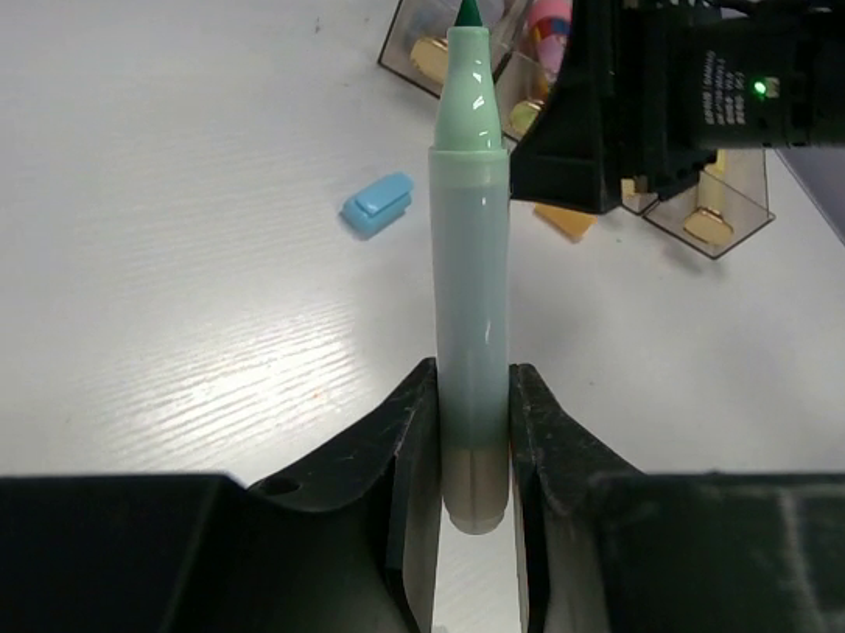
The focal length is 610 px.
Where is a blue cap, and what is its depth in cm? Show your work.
Location: (378, 204)
Endpoints: (350, 223), (413, 182)
Apparent span = sqrt((413 - 350)^2 + (223 - 182)^2) = 75 px
Physical span: about 4.7 cm
Distance from the camera = focal length * physical span / apparent span = 610 * 4.7 / 75 = 38.2 cm
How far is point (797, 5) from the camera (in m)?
0.24
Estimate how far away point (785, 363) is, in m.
0.49
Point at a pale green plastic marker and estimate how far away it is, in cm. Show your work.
Location: (469, 157)
Endpoints: (433, 264), (506, 264)
Apparent span = 506 - 433 = 73 px
Physical span: about 1.3 cm
Distance from the camera = focal length * physical span / apparent span = 610 * 1.3 / 73 = 10.9 cm
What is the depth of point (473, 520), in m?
0.04
